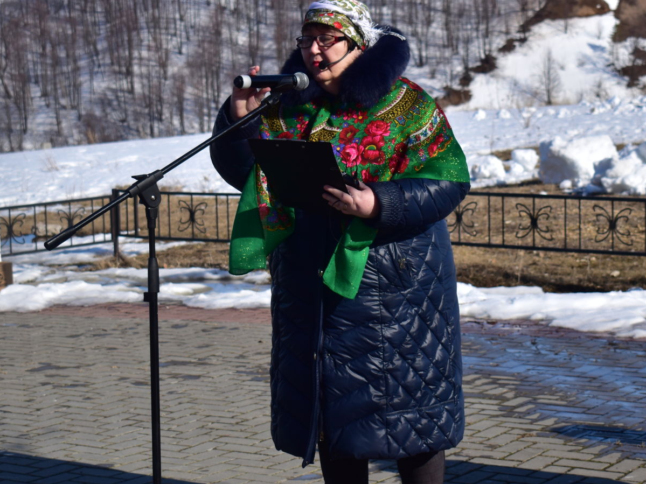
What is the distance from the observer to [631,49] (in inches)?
1958

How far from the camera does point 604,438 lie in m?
5.45

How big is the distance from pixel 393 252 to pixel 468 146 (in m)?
20.0

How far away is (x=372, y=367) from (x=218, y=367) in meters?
3.95

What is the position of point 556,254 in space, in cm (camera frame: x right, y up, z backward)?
(271, -15, -1191)

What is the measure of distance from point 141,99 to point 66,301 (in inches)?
1662

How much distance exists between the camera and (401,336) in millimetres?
3644

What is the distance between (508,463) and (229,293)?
565 centimetres

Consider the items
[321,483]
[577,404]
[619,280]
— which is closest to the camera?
[321,483]

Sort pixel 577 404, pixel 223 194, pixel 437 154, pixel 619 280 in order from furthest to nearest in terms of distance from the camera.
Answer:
pixel 223 194 > pixel 619 280 > pixel 577 404 > pixel 437 154

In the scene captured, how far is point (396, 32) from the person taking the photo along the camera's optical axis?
386cm

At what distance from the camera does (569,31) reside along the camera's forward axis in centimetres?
5218

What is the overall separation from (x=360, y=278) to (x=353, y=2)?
98 centimetres

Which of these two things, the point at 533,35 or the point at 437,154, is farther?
the point at 533,35

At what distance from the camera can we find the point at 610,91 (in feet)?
152

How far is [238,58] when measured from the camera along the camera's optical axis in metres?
54.3

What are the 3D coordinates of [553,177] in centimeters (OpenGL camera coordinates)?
(378, 105, -1683)

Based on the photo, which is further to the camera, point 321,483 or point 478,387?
point 478,387

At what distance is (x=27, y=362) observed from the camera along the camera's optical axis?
7770mm

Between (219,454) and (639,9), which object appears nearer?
(219,454)

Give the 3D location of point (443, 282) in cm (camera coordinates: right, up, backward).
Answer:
(44, -15, -375)

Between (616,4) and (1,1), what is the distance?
33926mm

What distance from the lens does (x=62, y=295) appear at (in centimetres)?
1059
